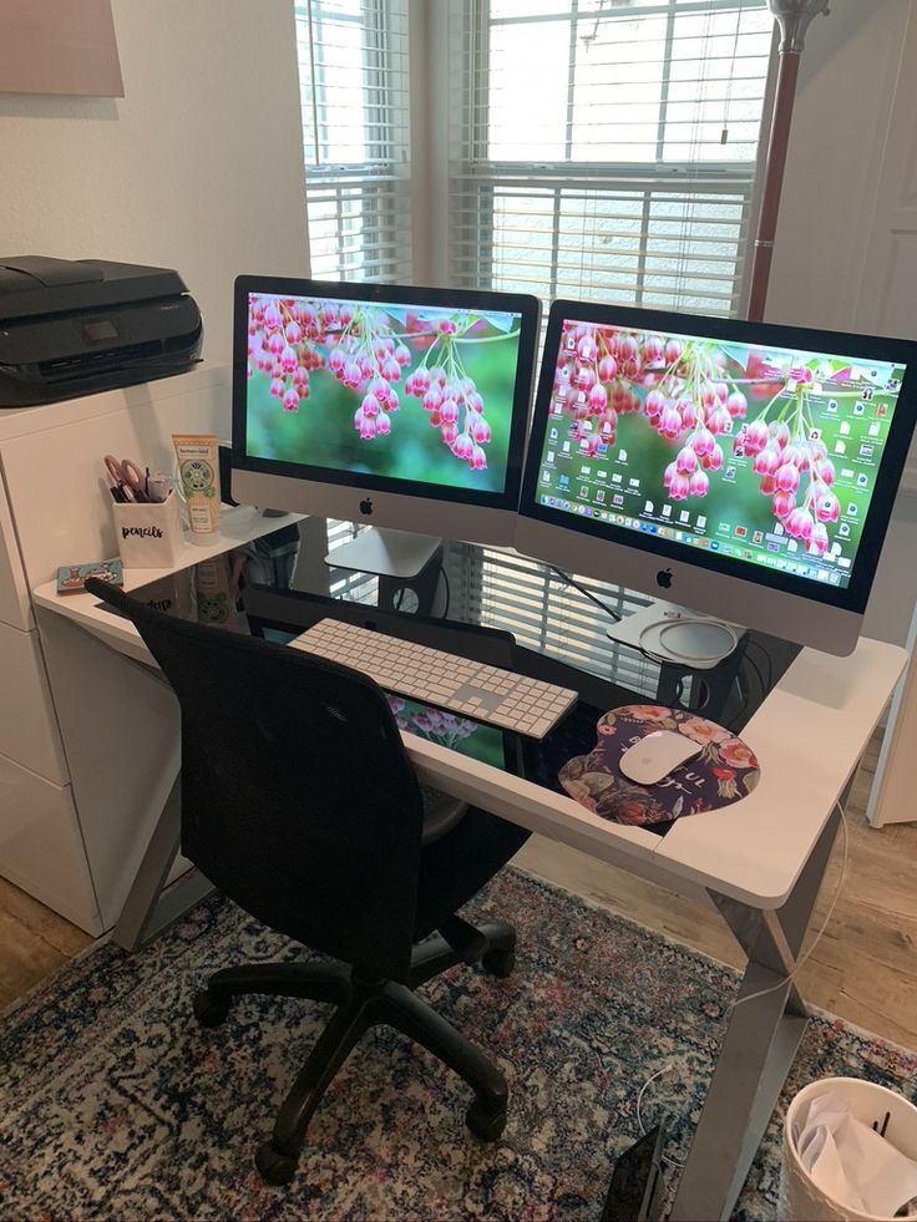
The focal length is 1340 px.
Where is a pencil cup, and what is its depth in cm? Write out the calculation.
Position in the image: (148, 533)
Endpoints: (136, 567), (170, 492)
Apparent size = sqrt((170 - 136)^2 + (567 - 492)^2) = 82 px
Physical size: about 13.4 cm
Depth = focal length * physical size / apparent size = 1340 * 13.4 / 82 = 219.0 cm
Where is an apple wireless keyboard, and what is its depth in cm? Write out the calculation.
Position in the image: (442, 677)
Endpoints: (298, 637), (562, 714)
Apparent size = sqrt((562 - 298)^2 + (714 - 637)^2) = 275 px
Physical size: about 38.2 cm
Depth = focal length * physical size / apparent size = 1340 * 38.2 / 275 = 186.1 cm
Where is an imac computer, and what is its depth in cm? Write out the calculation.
Position in the image: (384, 405)
Endpoints: (234, 368), (523, 442)
Apparent size = sqrt((523 - 234)^2 + (442 - 368)^2) = 298 px
Physical size: about 48.4 cm
Depth = focal length * physical size / apparent size = 1340 * 48.4 / 298 = 217.6 cm
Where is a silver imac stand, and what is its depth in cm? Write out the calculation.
Position in the image: (678, 635)
Endpoints: (612, 625), (736, 644)
Apparent size = sqrt((736 - 612)^2 + (644 - 625)^2) = 125 px
Physical size: about 19.0 cm
Depth = focal length * physical size / apparent size = 1340 * 19.0 / 125 = 203.7 cm
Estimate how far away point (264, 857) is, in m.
1.835
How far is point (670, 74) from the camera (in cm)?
295.3
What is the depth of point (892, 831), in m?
2.699
